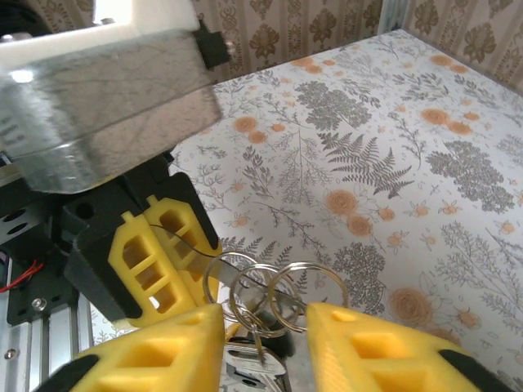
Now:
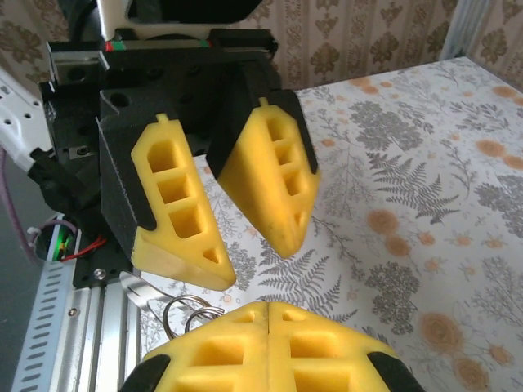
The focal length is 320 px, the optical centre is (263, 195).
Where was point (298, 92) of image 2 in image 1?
[241, 79]
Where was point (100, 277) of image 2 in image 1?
[41, 307]
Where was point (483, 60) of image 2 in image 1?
[418, 31]
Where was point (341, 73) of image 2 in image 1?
[283, 55]
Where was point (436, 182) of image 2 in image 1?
[389, 156]
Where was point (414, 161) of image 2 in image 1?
[365, 137]
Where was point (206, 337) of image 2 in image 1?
on the gripper
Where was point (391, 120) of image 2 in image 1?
[338, 98]
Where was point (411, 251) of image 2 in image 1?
[373, 228]
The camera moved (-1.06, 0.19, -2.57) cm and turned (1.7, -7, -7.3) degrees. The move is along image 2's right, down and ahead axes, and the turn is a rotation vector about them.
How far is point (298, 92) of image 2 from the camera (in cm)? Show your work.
Match in image 1: (241, 79)
Lens distortion: small
Without the rotation = (241, 79) rotated by (-1.7, 7, 7.3) degrees = (294, 90)
Shift in x = 294 - 298 = -4 px, too small to triangulate
Depth ≈ 65.4 cm
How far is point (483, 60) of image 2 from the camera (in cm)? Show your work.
Match in image 1: (418, 31)
Lens distortion: small
Without the rotation = (418, 31) rotated by (-1.7, 7, 7.3) degrees = (488, 56)
Shift in x = 488 - 483 = 5 px, too small to triangulate
Depth ≈ 70.4 cm
